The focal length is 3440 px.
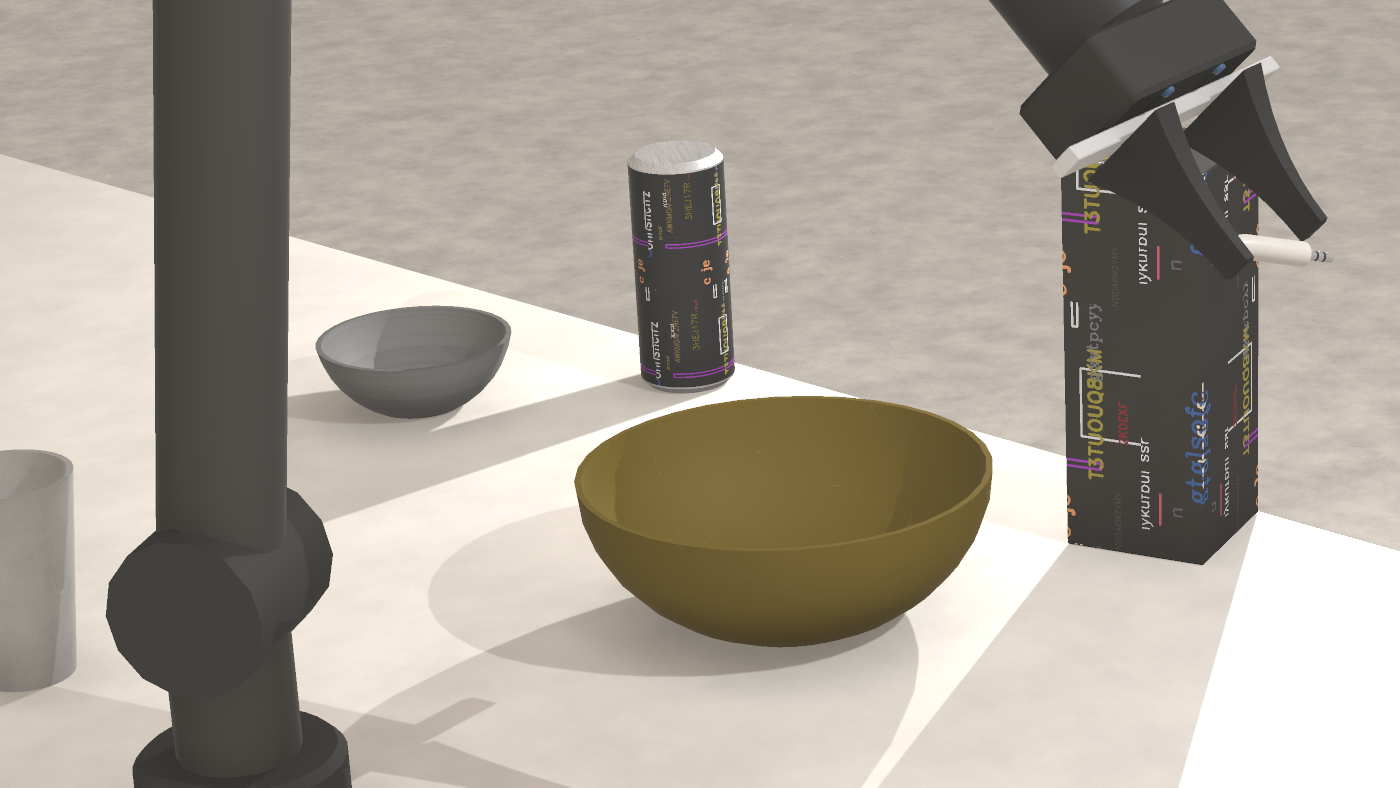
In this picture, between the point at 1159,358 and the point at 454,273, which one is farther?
the point at 454,273

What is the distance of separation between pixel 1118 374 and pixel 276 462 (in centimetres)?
45.5

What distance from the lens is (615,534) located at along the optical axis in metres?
1.559

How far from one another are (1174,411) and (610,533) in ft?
0.927

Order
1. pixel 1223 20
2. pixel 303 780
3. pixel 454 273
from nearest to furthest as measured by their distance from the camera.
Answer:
pixel 1223 20
pixel 303 780
pixel 454 273

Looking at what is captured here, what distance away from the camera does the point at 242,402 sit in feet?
4.471

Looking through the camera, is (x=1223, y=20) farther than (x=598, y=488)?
No

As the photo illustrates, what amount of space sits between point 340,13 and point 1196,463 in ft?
14.616

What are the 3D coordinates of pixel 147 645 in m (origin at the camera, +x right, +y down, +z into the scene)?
(-0.224, 0.102, 1.395)

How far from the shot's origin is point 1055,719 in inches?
59.43

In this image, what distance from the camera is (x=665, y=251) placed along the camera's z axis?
1892mm

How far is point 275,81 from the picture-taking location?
1324mm

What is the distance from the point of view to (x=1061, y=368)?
13.407ft

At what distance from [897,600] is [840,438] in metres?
0.159

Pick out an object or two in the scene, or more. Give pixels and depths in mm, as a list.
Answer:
- plug [1283, 251]: 1235 mm
- bowl [415, 343]: 1966 mm

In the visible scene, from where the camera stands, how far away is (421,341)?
1966mm

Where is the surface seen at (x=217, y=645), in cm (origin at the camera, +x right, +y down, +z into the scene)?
(-19.4, 10.1, 138.5)

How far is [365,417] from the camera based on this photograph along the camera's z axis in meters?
1.915
